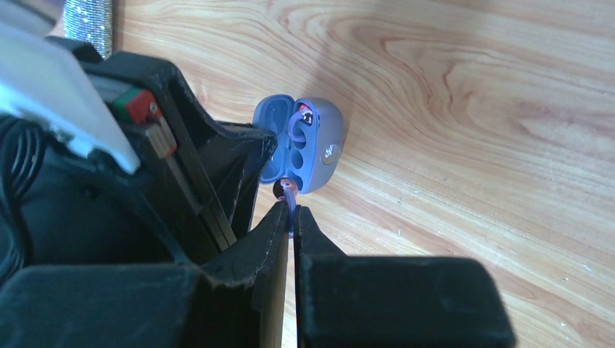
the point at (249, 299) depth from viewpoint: 1.9 inches.
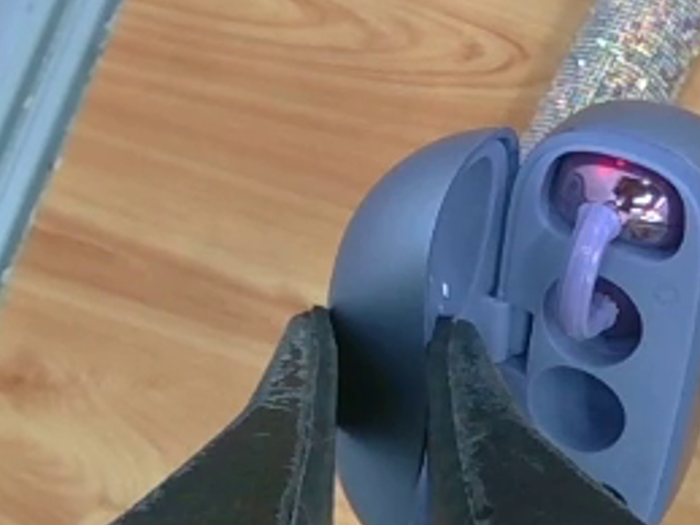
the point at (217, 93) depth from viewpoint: 17.5 inches.
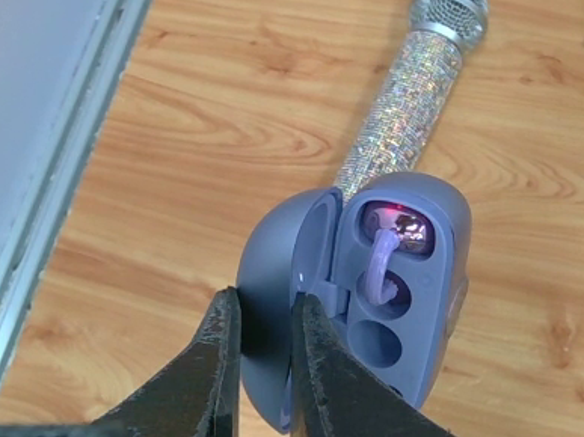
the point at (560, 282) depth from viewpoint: 15.5 inches.
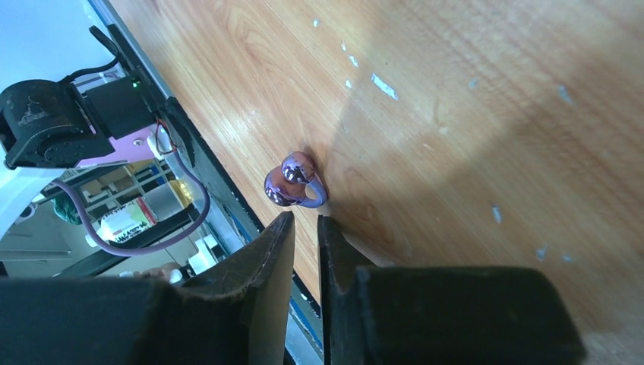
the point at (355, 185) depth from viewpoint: 4.4 inches.
